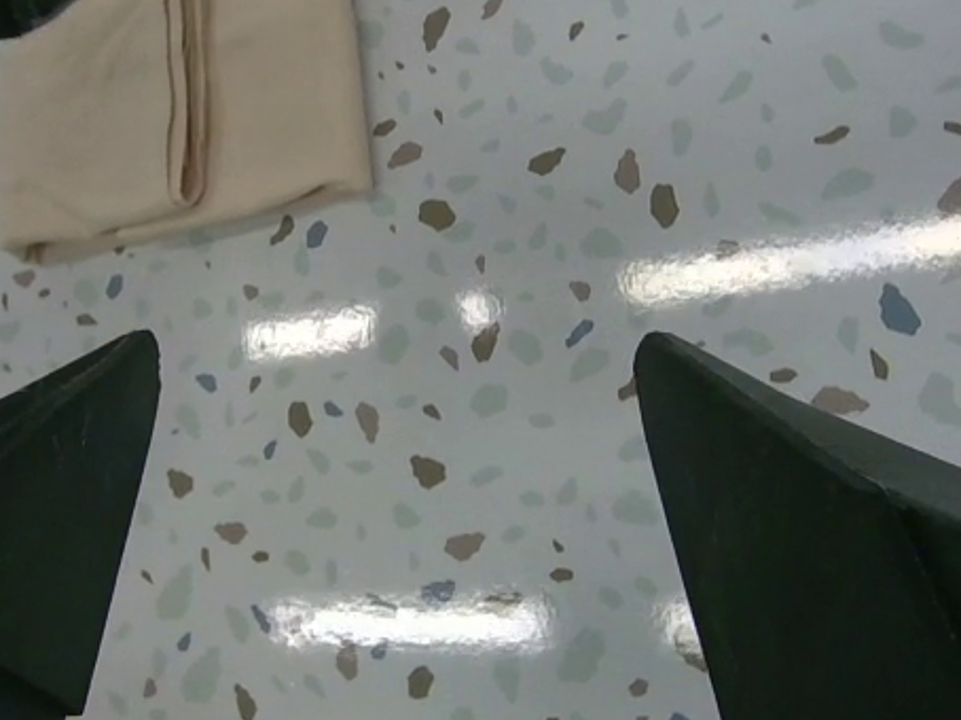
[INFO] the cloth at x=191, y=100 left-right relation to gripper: Left
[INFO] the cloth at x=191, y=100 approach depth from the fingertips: 11.2 inches
